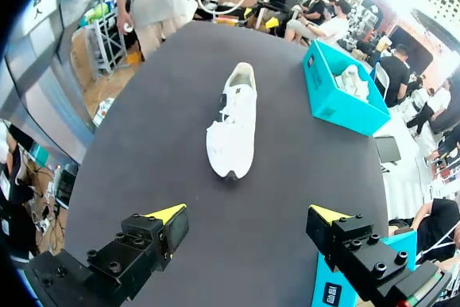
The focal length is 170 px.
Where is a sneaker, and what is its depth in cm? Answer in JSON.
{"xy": [233, 122], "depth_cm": 34.9}
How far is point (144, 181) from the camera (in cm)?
31.5
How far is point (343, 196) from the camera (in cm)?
40.8
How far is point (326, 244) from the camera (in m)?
0.076
